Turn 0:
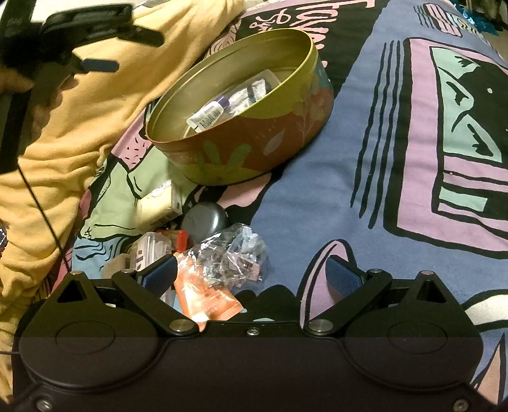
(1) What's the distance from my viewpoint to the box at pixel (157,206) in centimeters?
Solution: about 29.2 centimeters
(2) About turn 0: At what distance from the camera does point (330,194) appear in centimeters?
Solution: about 20.9 centimeters
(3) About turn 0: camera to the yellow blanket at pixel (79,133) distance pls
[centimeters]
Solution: about 43.7 centimeters
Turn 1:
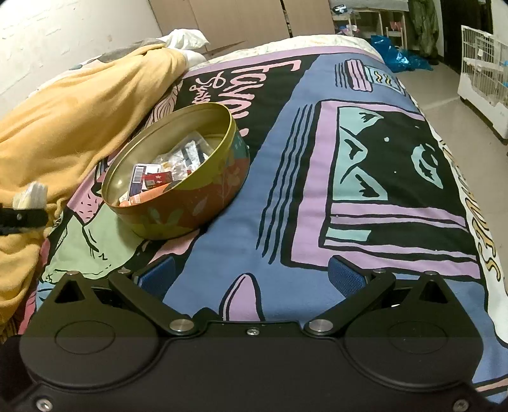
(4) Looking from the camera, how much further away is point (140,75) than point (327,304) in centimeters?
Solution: about 44.5 centimeters
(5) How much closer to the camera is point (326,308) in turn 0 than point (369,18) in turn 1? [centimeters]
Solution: 144.8 centimeters
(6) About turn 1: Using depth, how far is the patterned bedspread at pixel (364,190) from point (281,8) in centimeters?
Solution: about 204.1 centimeters
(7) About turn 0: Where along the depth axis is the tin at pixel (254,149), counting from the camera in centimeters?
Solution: about 23.7 centimeters
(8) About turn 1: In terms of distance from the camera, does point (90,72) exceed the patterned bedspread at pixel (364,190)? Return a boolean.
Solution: true
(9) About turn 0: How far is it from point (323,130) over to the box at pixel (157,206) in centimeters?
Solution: about 22.6 centimeters
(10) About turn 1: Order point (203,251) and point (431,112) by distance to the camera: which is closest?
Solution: point (203,251)
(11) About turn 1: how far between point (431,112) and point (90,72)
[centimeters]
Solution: about 190.6 centimeters
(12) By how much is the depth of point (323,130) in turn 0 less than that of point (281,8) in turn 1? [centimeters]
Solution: 126.1 centimeters
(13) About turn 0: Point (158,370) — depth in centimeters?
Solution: about 3.9 centimeters
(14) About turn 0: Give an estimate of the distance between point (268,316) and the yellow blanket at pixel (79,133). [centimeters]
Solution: about 55.8 centimeters
